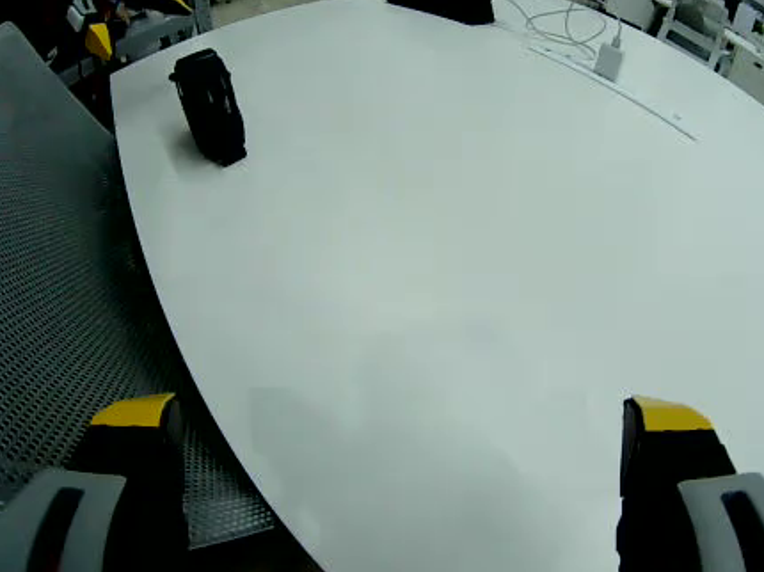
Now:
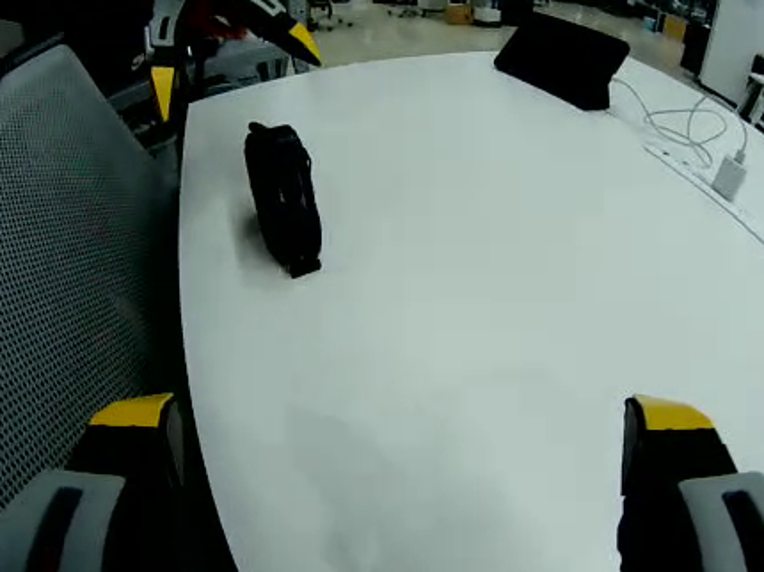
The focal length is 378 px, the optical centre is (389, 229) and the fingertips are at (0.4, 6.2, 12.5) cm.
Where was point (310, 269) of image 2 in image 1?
[238, 158]
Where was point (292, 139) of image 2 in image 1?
[213, 55]
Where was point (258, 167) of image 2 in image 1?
[187, 83]
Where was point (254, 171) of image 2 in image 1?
[184, 89]
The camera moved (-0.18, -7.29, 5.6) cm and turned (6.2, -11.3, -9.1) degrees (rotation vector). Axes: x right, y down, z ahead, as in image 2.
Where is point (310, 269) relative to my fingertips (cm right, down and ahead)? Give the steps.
In image 1: (238, 158)
Lens distortion: too large to triangulate
Depth ≈ 28.0 cm
Right of the camera ≈ -6.0 cm
Down from the camera ≈ 3.1 cm
Offset = (right, down, depth) − fingertips = (-6.0, 3.1, 28.0) − (0.4, 6.2, 12.5) = (-6.4, -3.1, 15.5) cm
Between the fingers? no
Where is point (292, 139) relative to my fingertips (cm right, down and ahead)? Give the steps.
In image 1: (213, 55)
Lens distortion: too large to triangulate
Depth ≈ 27.1 cm
Right of the camera ≈ -7.3 cm
Down from the camera ≈ -6.7 cm
Offset = (right, down, depth) − fingertips = (-7.3, -6.7, 27.1) − (0.4, 6.2, 12.5) = (-7.7, -12.9, 14.6) cm
Between the fingers? no
